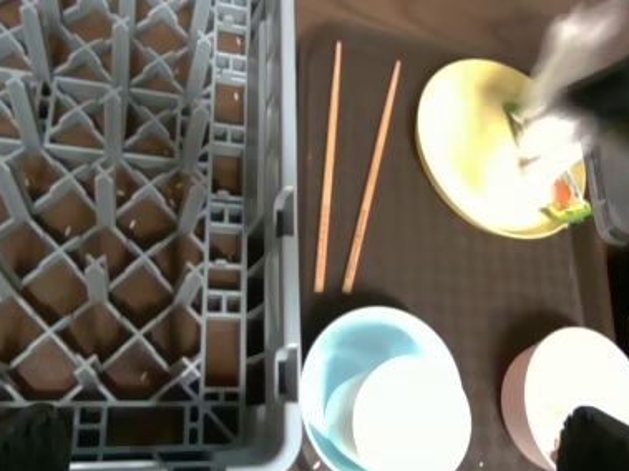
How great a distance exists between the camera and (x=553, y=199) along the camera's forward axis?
516mm

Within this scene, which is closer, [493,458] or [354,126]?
[493,458]

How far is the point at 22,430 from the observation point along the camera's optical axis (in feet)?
0.279

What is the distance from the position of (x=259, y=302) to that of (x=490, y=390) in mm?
207

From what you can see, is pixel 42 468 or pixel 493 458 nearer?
pixel 42 468

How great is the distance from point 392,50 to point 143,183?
278 millimetres

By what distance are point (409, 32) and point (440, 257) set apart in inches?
9.30

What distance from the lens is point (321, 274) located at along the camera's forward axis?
0.419 m

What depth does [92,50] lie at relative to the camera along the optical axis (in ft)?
1.325

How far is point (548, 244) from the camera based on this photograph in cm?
51.1

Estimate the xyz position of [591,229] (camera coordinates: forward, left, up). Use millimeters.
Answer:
(536, -274, 6)

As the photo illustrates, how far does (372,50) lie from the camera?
0.515m

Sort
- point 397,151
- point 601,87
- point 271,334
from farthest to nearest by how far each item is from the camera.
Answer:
1. point 397,151
2. point 601,87
3. point 271,334

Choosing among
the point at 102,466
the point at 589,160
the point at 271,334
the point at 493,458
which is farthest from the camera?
the point at 589,160

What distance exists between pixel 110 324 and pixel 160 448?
3.41 inches

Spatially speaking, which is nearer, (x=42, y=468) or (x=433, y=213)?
(x=42, y=468)

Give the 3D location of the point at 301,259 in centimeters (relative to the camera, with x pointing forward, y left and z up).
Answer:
(42.1, 1.1, -1.9)

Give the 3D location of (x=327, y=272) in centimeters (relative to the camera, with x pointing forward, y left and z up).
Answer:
(42.5, -1.0, -3.0)

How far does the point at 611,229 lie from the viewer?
0.539 metres

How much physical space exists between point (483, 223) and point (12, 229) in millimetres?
377

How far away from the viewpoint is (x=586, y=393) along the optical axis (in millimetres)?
432

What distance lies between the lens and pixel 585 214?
510 millimetres

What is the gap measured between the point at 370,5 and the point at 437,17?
0.076 meters
